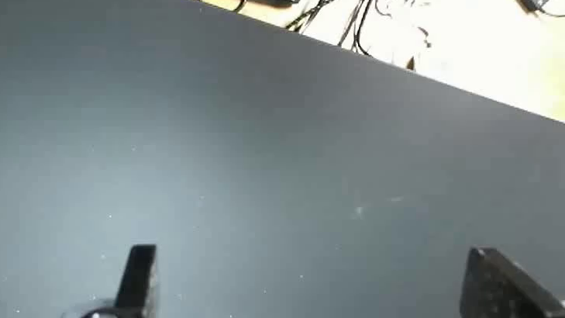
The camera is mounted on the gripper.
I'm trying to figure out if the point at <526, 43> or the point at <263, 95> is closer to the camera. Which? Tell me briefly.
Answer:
The point at <263, 95>, I think.
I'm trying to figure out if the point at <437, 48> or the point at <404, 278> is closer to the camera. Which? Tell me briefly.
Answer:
The point at <404, 278>, I think.
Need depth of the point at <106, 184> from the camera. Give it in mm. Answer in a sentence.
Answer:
The point at <106, 184> sits about 463 mm away.
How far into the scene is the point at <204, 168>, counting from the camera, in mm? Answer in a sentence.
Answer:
The point at <204, 168> sits about 475 mm away.
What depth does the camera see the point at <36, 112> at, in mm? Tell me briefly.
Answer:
Roughly 448 mm.
